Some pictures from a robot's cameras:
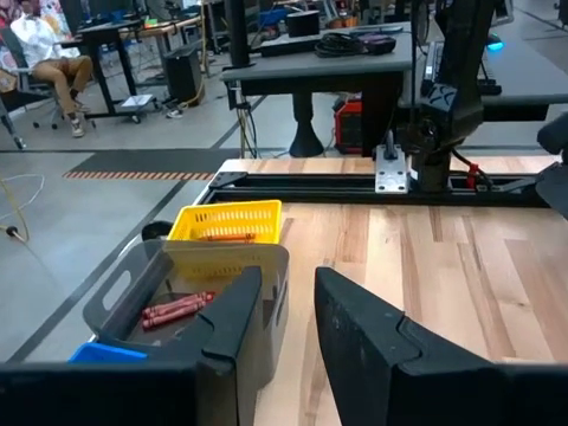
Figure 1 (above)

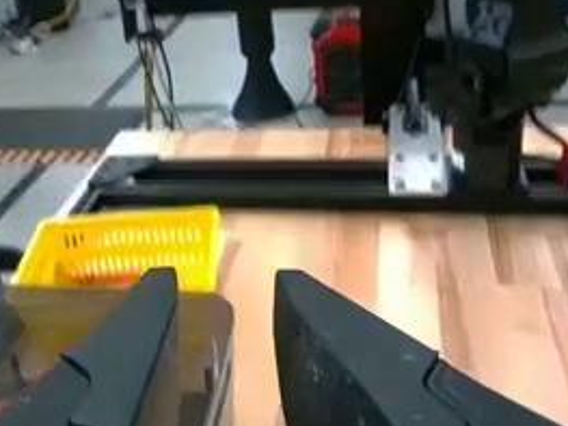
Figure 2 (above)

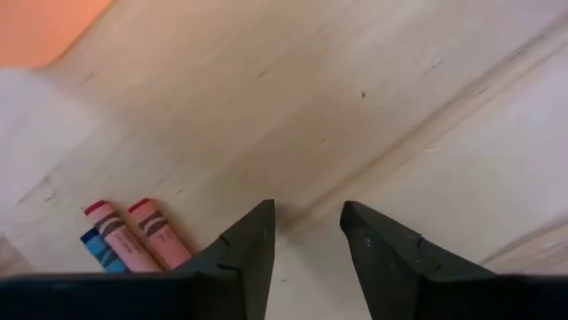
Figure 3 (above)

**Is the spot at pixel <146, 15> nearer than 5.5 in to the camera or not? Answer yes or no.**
yes

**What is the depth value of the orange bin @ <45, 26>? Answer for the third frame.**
around 4.2 in

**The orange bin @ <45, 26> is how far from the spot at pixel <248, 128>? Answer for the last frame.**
around 3.4 in

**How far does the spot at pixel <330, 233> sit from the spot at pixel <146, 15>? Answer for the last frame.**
around 4.1 in

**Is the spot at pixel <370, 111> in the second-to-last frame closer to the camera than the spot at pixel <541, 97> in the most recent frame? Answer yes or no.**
no

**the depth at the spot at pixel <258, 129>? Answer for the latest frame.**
around 4.2 in

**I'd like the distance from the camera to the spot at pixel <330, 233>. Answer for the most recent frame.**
around 4.3 in

